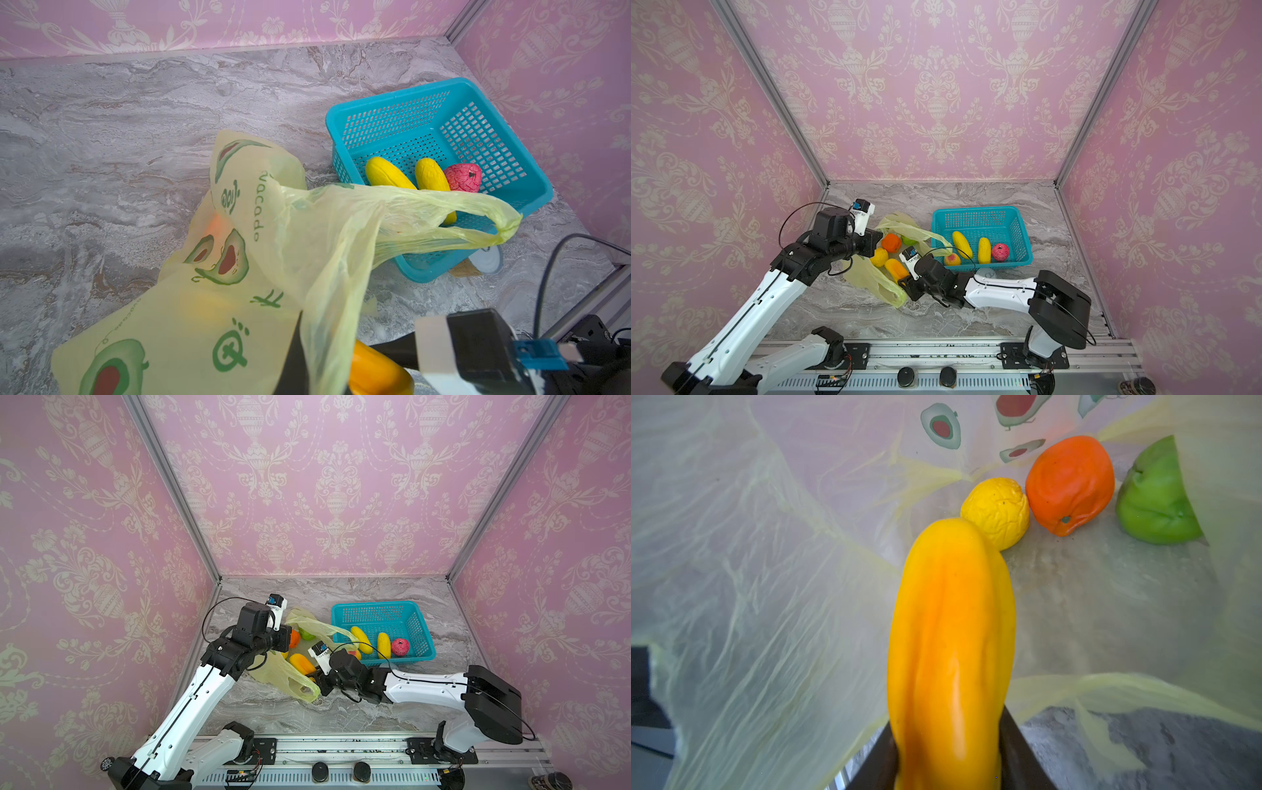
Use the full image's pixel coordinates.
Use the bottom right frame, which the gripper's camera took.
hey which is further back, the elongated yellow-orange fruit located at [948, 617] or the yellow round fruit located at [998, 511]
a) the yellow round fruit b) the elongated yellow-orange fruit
a
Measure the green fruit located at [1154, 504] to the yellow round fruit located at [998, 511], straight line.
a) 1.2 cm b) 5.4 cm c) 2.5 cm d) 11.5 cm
d
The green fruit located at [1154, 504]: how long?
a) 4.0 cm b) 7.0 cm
b
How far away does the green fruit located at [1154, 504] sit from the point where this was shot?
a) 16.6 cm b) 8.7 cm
a
